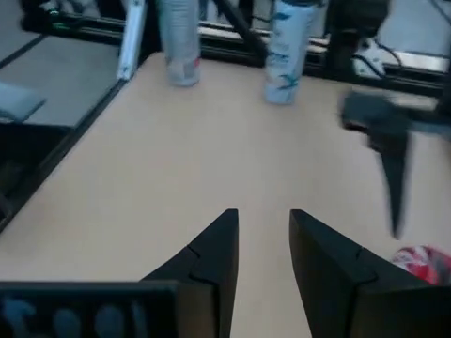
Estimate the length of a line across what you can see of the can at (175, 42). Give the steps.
True size ≈ 5.8 cm
Opposite edges: (162, 43), (199, 42)
Size in pixels = √((199 - 162)² + (43 - 42)²) = 37 px
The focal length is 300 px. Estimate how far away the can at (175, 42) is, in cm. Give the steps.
Depth = focal length · true size / size in pixels = 300 · 5.8 / 37 = 47.0 cm
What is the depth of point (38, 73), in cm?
205.4
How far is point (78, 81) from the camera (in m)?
2.023
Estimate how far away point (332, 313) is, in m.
0.069
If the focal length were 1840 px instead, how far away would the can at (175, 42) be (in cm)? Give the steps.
Depth = focal length · true size / size in pixels = 1840 · 5.8 / 37 = 288.4 cm
